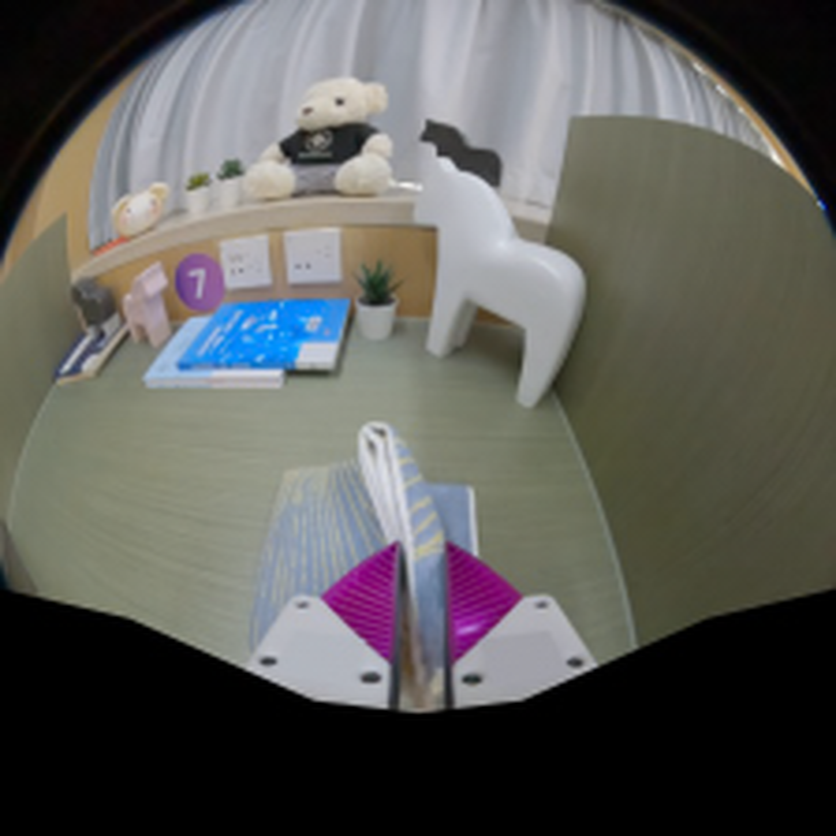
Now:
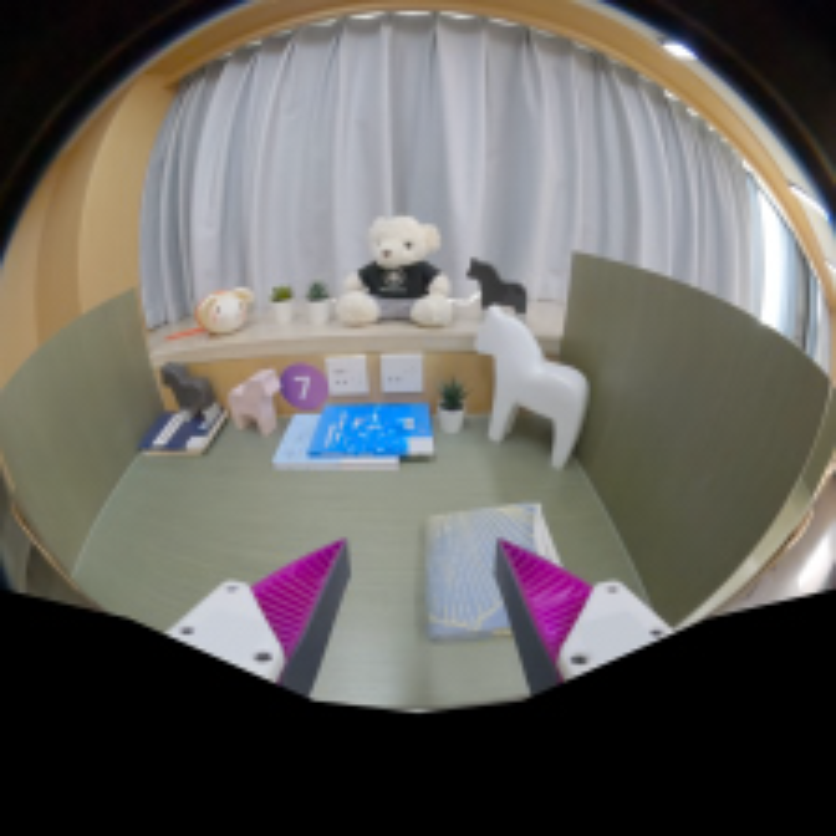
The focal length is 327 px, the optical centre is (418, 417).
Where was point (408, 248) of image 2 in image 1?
[339, 105]
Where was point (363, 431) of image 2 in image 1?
[250, 334]
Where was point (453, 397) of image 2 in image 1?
[377, 288]
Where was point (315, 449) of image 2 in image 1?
[186, 360]
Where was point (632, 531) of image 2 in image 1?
[634, 535]
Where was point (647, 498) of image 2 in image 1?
[673, 488]
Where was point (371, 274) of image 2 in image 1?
[293, 142]
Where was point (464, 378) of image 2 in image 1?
[397, 263]
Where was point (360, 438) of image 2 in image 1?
[242, 344]
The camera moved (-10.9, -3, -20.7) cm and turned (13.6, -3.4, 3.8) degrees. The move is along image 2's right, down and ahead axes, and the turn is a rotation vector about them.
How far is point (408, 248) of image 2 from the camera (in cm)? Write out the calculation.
In image 1: (339, 105)
Lens distortion: too large to triangulate
Depth by eye ≈ 61.8 cm
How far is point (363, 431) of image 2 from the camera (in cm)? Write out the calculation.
In image 1: (250, 334)
Lens distortion: too large to triangulate
Depth by eye ≈ 65.1 cm
